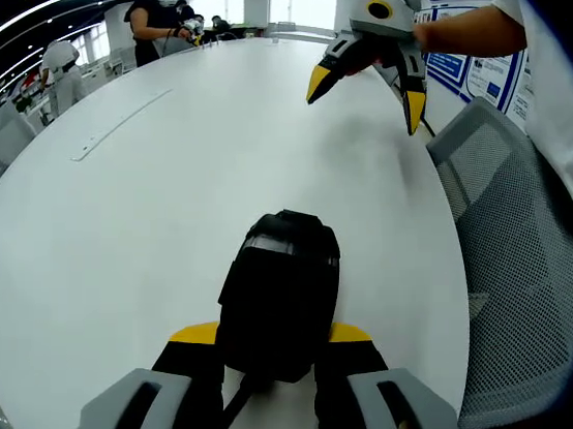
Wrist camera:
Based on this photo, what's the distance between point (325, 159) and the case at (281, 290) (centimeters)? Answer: It comes to 21.9 centimeters.
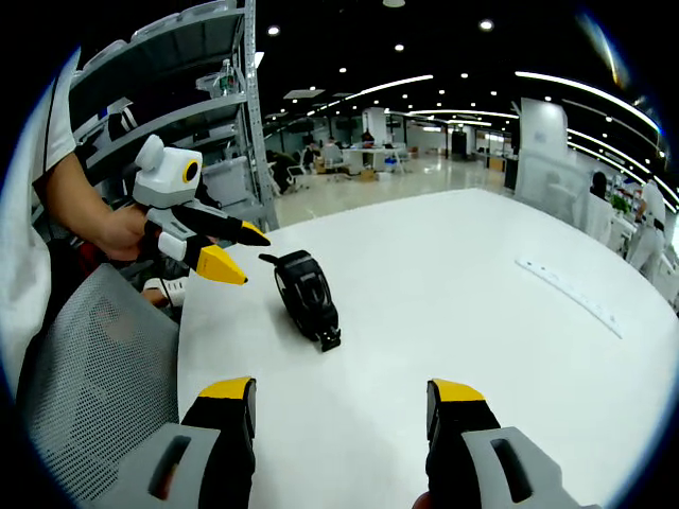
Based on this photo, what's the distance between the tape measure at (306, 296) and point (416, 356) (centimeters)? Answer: It comes to 13.5 centimeters.
